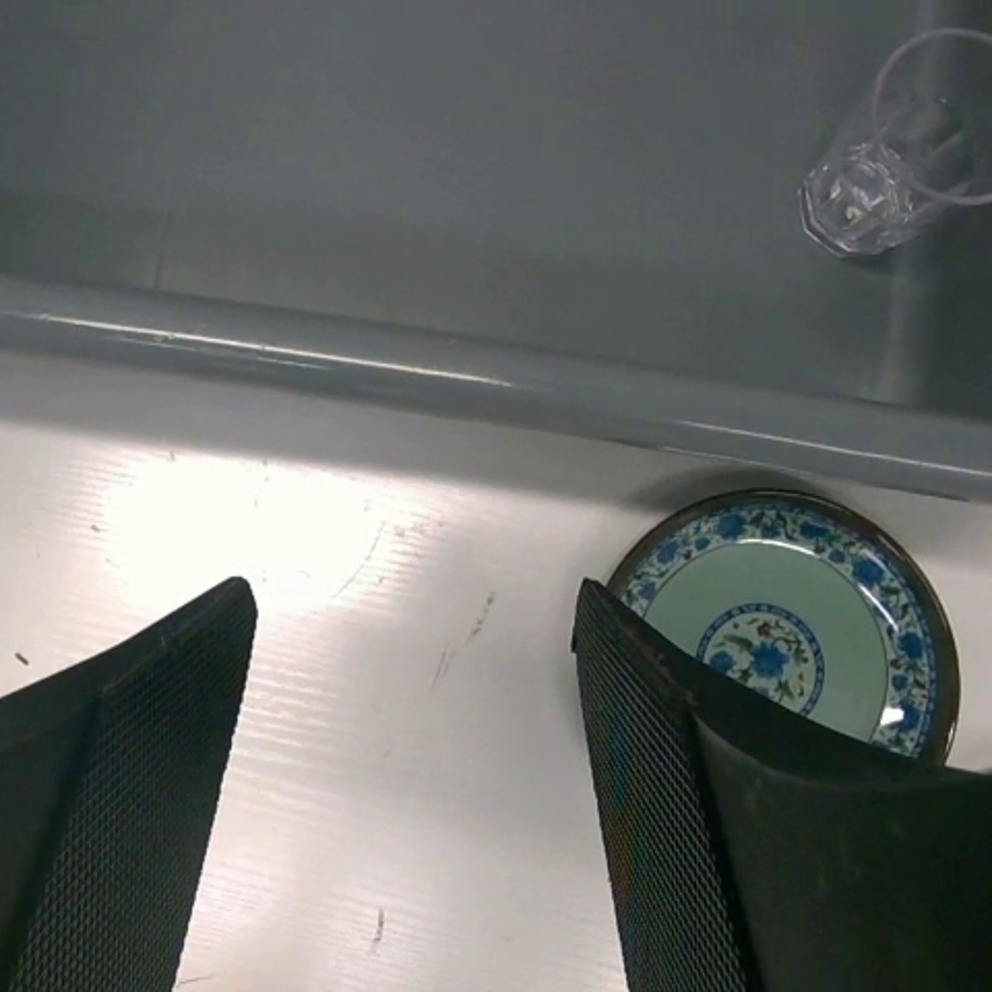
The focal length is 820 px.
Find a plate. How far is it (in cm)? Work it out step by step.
Location: (780, 587)
Opposite edges: (661, 525), (957, 682)
Size in the image = √((957 − 661)² + (682 − 525)²) = 335 px
Real size ≈ 13.2 cm
Depth = focal length × real size / size in the image = 820 × 13.2 / 335 = 32.3 cm
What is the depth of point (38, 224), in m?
0.34
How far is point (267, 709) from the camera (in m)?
0.33
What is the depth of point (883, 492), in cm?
34.0
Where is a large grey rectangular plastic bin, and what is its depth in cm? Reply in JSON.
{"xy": [513, 211], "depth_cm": 34.4}
